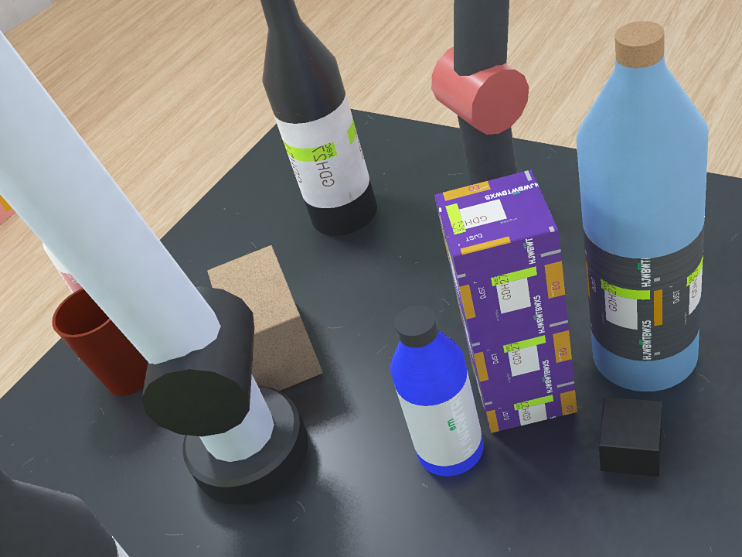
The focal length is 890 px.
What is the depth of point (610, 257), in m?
0.656
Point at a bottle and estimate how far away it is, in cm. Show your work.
Position in the image: (435, 394)
Edges: (399, 400), (468, 380)
Size in pixels = √((468 − 399)² + (400 − 380)²) = 72 px
Actual size ≈ 5.4 cm
Distance from the camera = focal length × actual size ÷ size in pixels = 890 × 5.4 ÷ 72 = 66.8 cm
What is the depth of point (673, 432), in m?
0.714
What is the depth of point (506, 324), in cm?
66.4
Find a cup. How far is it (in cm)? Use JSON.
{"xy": [100, 344], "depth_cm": 81.6}
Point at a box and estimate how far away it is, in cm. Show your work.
Position in the image: (511, 298)
Edges: (461, 312), (564, 289)
Size in pixels = √((564 − 461)² + (312 − 289)²) = 106 px
Actual size ≈ 7.7 cm
Distance from the camera = focal length × actual size ÷ size in pixels = 890 × 7.7 ÷ 106 = 64.7 cm
